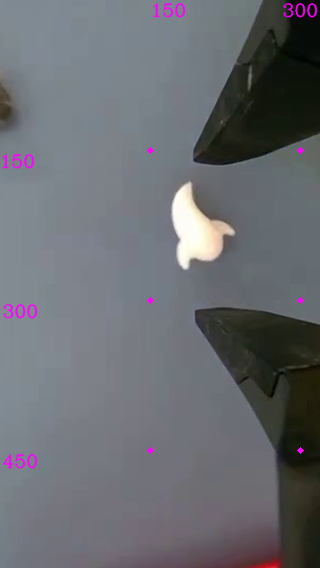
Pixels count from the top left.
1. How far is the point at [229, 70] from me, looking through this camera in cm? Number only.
13.4
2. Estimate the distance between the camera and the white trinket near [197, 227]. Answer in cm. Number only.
13.6
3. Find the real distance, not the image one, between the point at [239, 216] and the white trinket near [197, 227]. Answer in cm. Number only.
1.8
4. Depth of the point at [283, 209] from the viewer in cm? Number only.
13.5
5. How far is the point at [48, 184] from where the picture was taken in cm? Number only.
13.7
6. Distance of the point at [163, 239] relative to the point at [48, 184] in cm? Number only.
5.2
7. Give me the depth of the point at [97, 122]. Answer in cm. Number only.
13.6
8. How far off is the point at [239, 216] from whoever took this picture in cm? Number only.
13.6
